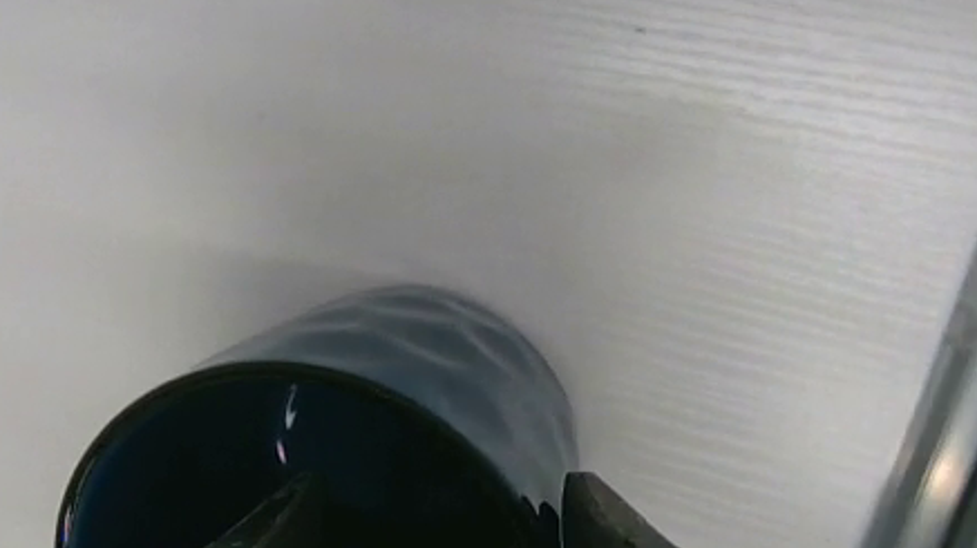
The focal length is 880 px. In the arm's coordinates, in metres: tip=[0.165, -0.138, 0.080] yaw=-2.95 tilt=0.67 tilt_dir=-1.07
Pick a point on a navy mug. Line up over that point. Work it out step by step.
Navy mug: at (423, 363)
Going straight down, the gripper lands at: (516, 383)
Gap right in the picture ~ -0.009 m
Gap up in the picture ~ 0.016 m
Picture right, in the arm's axes = (cos(yaw), sin(yaw)) = (cos(-2.95), sin(-2.95)) = (-0.982, -0.190)
Picture up, in the arm's axes = (-sin(yaw), cos(yaw)) = (0.190, -0.982)
Move = gap right * picture right + gap up * picture up = -0.009 * (-0.982, -0.190) + 0.016 * (0.190, -0.982) = (0.012, -0.014) m
Goal = tip + move = (0.165, -0.138) + (0.012, -0.014) = (0.177, -0.152) m
Length of the move = sqrt(0.012**2 + (-0.014)**2) = 0.018 m
Lined up to begin with (within 0.02 m)? 0.018 < 0.02, so yes
